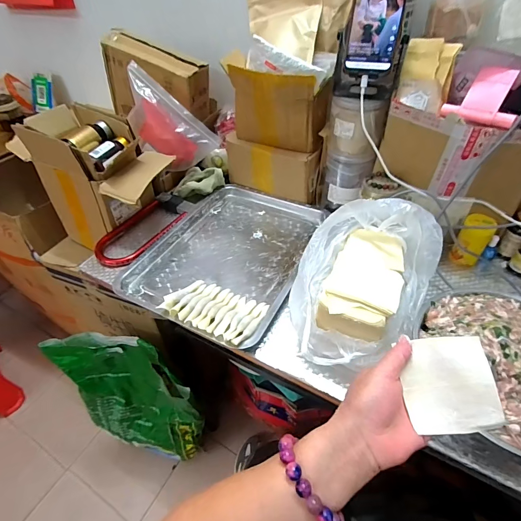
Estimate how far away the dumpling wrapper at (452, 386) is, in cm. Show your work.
Endpoints: (401, 386), (497, 386)
True span: about 8.9 cm
Span in pixels = 497 - 401 = 96 px
Focal length: about 330 px
Depth = focal length * true span / span in pixels = 330 * 8.9 / 96 = 30.6 cm
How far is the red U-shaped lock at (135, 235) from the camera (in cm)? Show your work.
Endpoints: (101, 265), (188, 201)
True span: about 22.9 cm
Span in pixels = sqrt((188 - 101)^2 + (265 - 201)^2) = 108 px
Depth = focal length * true span / span in pixels = 330 * 22.9 / 108 = 70.0 cm
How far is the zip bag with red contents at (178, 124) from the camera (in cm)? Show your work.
Endpoints: (127, 66), (219, 147)
True span: about 27.4 cm
Span in pixels = sqrt((219 - 127)^2 + (147 - 66)^2) = 123 px
Depth = focal length * true span / span in pixels = 330 * 27.4 / 123 = 73.5 cm
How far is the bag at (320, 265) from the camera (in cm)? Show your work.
Endpoints: (360, 198), (360, 369)
True span: about 23.9 cm
Span in pixels = 369 - 198 = 171 px
Depth = focal length * true span / span in pixels = 330 * 23.9 / 171 = 46.1 cm
